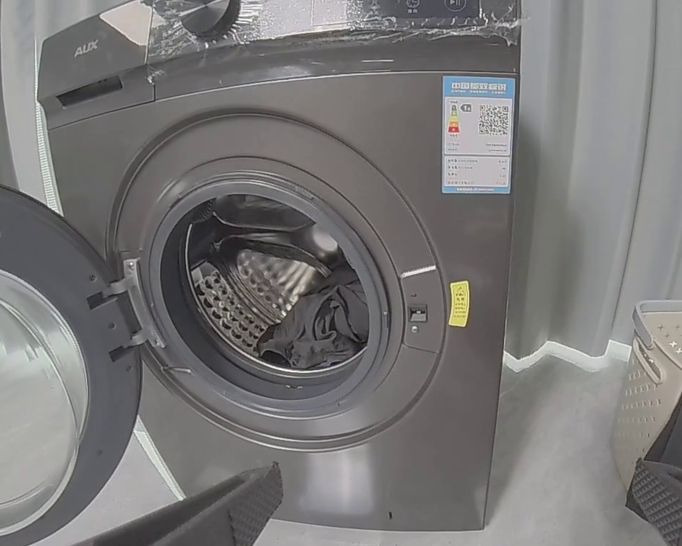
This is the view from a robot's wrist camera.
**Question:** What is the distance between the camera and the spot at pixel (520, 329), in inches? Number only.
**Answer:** 37.5

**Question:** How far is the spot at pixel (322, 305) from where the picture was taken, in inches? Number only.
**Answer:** 23.6

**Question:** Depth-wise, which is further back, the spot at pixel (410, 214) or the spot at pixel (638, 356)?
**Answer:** spot at pixel (638, 356)

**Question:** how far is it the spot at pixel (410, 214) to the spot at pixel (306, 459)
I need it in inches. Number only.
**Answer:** 15.9

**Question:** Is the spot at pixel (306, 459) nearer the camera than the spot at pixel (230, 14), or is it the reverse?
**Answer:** spot at pixel (230, 14)

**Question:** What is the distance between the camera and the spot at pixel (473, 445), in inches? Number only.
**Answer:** 18.4

